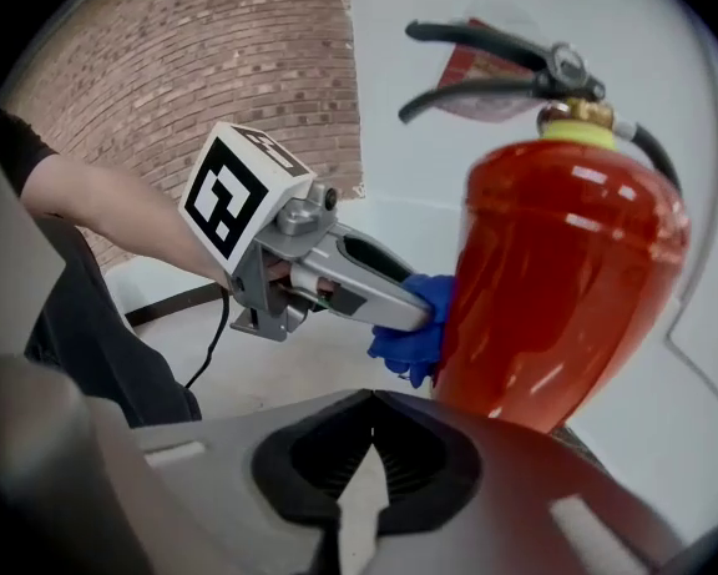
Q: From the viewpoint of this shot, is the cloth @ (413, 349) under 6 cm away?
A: no
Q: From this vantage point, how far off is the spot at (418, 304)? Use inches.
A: 5.2 in from the camera.
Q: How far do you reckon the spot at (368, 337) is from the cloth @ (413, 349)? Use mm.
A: About 401 mm apart.
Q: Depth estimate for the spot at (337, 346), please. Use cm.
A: It's about 51.3 cm away.
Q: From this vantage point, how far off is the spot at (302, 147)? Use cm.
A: 72.1 cm, roughly.
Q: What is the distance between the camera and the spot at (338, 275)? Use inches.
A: The camera is 4.9 in from the spot at (338, 275).
